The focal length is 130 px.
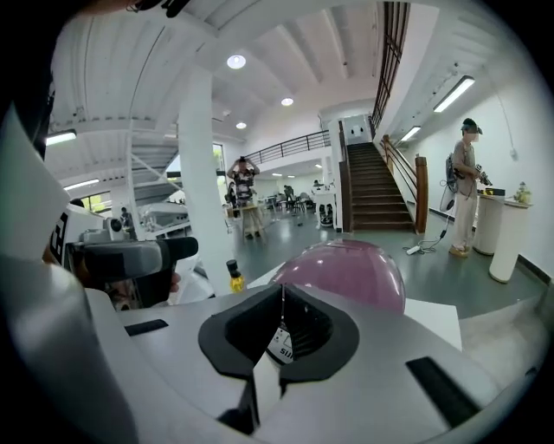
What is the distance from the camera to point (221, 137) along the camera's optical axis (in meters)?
6.124

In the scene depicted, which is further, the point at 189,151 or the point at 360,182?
the point at 360,182

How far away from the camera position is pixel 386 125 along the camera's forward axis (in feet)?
8.065

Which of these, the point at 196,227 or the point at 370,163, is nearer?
the point at 196,227

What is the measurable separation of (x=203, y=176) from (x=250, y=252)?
1.524m

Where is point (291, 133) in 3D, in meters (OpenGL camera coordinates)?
(0.378, 4.534, -6.081)

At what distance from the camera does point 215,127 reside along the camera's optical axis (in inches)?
212.85

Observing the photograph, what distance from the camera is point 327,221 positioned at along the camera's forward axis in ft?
9.435

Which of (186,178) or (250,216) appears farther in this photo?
(250,216)

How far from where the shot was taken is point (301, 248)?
6.779 ft

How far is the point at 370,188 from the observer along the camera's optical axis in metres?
2.834

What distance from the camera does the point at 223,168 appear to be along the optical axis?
7.238 meters

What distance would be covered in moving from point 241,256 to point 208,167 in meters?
1.526

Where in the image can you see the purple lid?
[345, 272]

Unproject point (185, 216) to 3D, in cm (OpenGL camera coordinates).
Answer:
(-98.4, 4.5, -112.5)

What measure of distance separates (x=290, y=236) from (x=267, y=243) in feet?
1.646

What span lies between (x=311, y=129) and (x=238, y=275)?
7.217 meters

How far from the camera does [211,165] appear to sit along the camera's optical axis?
102.2 centimetres
